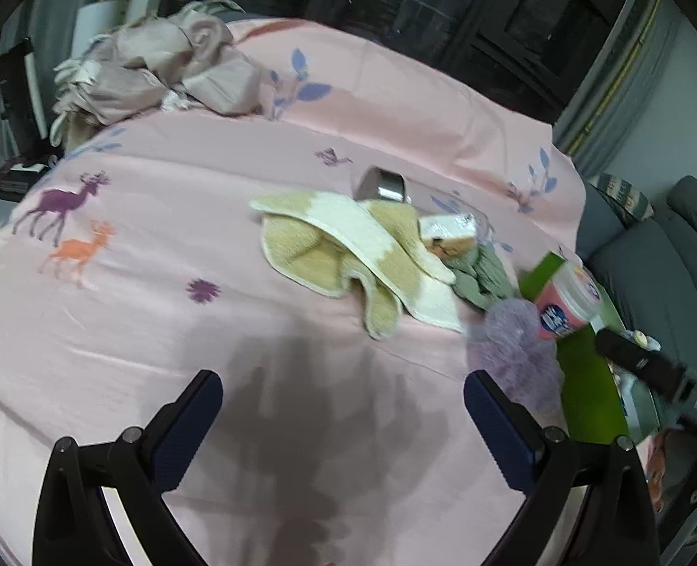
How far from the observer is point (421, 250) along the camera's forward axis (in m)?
0.267

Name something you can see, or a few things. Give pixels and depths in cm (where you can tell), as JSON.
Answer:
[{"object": "green box", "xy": [581, 382], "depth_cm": 22.4}, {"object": "grey sofa", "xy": [667, 264]}, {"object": "purple mesh puff", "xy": [518, 347]}, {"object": "metal cap", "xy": [383, 187], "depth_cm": 27.7}, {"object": "green cloth", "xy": [479, 276], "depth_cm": 28.7}, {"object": "pink jar", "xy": [564, 303], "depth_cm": 22.2}]

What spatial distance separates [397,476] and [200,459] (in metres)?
0.122

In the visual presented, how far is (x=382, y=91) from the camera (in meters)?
0.466

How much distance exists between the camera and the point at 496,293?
28.7 cm

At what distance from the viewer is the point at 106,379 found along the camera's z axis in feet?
0.406

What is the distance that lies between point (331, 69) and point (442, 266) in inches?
16.87

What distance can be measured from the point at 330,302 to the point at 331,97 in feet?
1.415

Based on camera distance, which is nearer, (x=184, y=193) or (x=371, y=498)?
(x=371, y=498)

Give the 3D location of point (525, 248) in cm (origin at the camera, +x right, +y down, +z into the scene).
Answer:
(33.4, -6.7, 47.2)

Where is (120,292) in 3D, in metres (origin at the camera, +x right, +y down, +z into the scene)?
(-0.164, 0.005, 0.162)

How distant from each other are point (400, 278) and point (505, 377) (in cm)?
12.5

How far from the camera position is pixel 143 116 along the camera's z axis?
310 mm

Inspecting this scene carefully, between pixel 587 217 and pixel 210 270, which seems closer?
pixel 210 270

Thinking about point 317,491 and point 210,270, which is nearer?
point 317,491

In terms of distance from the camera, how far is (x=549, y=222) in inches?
25.06

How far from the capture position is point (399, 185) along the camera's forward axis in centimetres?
28.4

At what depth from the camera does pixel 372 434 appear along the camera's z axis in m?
0.171
